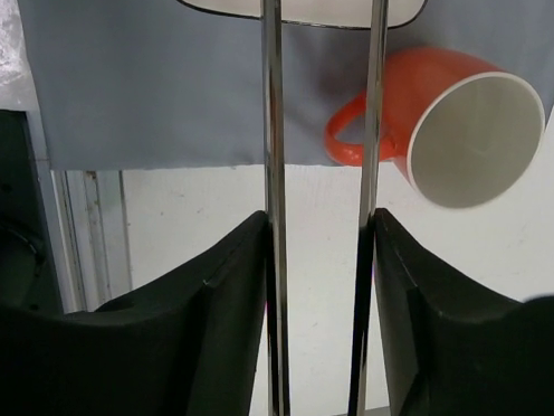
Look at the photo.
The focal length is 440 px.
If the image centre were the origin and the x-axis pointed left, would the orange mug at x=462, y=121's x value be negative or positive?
negative

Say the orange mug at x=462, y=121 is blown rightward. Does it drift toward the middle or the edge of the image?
the edge

